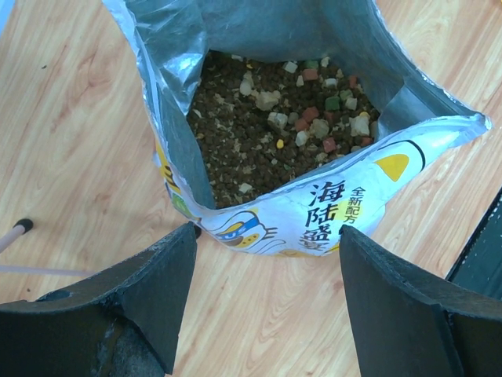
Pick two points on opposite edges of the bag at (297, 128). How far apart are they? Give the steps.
Real size ≈ 16.7 cm
Edge pixels: (153, 128), (490, 128)
Size in the image = 490 − 153 = 337 px
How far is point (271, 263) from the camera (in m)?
0.463
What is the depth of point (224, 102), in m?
0.337
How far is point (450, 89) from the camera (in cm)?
42.9
